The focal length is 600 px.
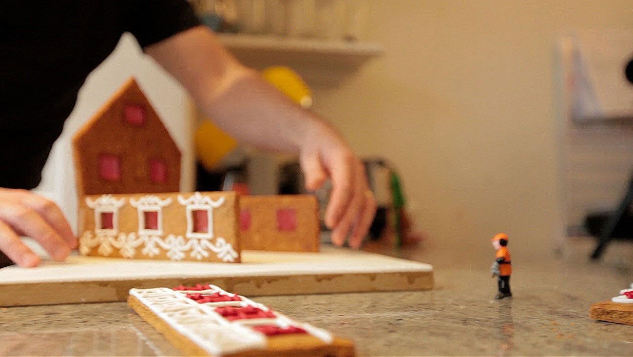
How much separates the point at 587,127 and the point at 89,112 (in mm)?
1873

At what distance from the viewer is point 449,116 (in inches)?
93.1

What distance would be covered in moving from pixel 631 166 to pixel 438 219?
2.78 ft

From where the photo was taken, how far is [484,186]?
240 centimetres

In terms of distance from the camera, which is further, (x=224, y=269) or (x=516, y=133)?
(x=516, y=133)

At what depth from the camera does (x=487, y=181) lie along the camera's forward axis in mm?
2402

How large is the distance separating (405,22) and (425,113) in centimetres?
36

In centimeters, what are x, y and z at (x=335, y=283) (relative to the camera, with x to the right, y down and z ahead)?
(2, 12, 68)

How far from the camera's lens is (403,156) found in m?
2.30

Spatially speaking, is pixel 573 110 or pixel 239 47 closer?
pixel 239 47

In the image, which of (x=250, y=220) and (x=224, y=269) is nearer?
(x=224, y=269)

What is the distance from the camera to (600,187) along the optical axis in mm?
2387

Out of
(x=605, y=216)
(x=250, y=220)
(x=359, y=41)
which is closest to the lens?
(x=250, y=220)

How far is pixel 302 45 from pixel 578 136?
1221mm

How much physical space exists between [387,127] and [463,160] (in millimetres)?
349

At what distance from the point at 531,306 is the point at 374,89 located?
69.6 inches

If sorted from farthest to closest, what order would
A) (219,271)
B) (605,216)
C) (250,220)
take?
(605,216) > (250,220) > (219,271)

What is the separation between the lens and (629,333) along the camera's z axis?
1.43ft

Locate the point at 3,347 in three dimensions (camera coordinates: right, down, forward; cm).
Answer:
(-21, 11, 39)

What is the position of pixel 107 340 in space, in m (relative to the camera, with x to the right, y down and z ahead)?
(-0.15, 0.11, 0.41)

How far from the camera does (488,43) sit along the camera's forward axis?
2.42 metres

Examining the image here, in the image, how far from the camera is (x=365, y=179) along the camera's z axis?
1.10 m

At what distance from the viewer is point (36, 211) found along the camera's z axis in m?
0.70
